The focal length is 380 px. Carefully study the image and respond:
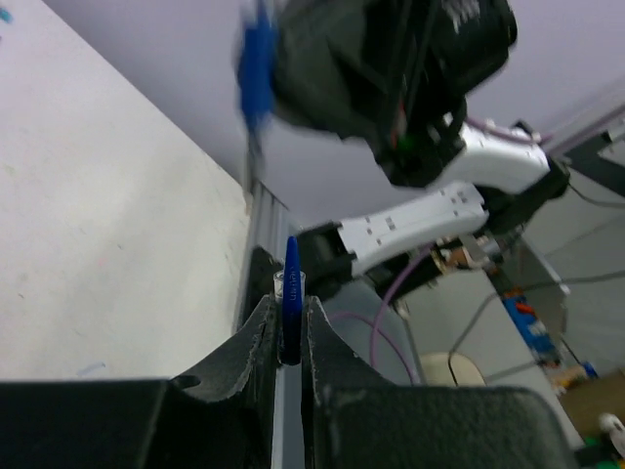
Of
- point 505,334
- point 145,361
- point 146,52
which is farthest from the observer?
point 505,334

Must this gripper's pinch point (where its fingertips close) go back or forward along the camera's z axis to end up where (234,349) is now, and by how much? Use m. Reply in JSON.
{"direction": "back", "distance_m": 0.058}

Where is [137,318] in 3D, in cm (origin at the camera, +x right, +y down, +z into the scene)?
(-17.7, 7.9, 36.9)

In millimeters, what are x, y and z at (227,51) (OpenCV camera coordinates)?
(-148, -300, 609)

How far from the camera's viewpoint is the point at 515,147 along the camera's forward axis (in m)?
0.39

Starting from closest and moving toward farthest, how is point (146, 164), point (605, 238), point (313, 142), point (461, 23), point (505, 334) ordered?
point (461, 23) → point (146, 164) → point (313, 142) → point (505, 334) → point (605, 238)

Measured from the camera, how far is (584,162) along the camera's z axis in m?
0.74

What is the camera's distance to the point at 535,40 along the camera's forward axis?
1.896ft

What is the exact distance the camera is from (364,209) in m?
0.81

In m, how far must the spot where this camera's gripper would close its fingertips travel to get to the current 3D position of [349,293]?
0.70

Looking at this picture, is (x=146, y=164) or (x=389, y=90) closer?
(x=389, y=90)

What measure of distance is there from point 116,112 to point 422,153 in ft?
1.42

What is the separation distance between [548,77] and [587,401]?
2.19 metres

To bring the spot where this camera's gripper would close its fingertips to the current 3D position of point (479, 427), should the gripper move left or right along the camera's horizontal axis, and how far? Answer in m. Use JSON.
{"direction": "right", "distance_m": 0.021}

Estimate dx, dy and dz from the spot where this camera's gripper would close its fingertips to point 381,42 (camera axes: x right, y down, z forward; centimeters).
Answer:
(3.6, -11.2, 2.2)

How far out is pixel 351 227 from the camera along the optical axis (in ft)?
1.61

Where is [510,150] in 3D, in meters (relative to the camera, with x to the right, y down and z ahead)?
(0.193, -0.087, 0.382)

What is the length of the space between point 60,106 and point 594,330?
2.77 m

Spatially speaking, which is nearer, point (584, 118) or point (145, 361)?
point (145, 361)

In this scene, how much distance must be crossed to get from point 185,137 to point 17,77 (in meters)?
0.25

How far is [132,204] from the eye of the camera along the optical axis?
0.45m

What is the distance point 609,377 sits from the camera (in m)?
2.10

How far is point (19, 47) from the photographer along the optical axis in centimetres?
43.6

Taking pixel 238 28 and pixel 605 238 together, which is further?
pixel 605 238

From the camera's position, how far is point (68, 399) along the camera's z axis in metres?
0.03

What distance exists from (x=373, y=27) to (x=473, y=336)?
7.806ft

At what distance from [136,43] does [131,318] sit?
1.497ft
